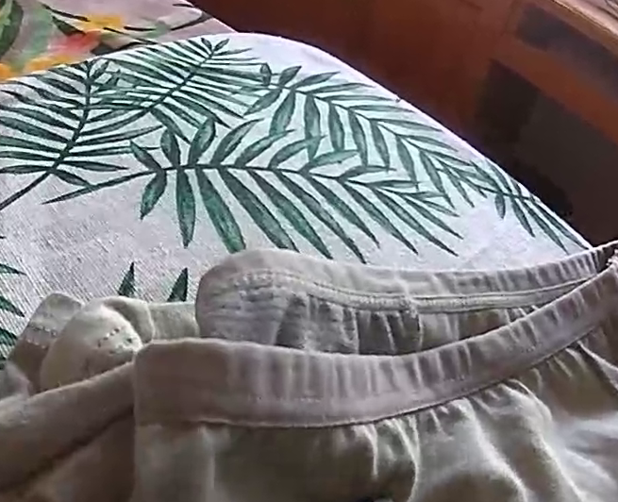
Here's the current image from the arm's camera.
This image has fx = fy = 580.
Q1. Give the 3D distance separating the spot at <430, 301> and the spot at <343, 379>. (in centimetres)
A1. 3.9 centimetres

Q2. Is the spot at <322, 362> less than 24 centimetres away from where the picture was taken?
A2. yes

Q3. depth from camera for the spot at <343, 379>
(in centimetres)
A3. The spot at <343, 379> sits about 10.6 centimetres away.

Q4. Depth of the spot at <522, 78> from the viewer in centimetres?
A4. 118.9 centimetres from the camera.

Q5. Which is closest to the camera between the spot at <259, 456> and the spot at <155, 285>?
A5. The spot at <259, 456> is closer.

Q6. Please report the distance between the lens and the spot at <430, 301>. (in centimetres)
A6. Looks like 13.6 centimetres.

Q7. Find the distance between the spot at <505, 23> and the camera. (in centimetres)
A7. 110.0 centimetres from the camera.

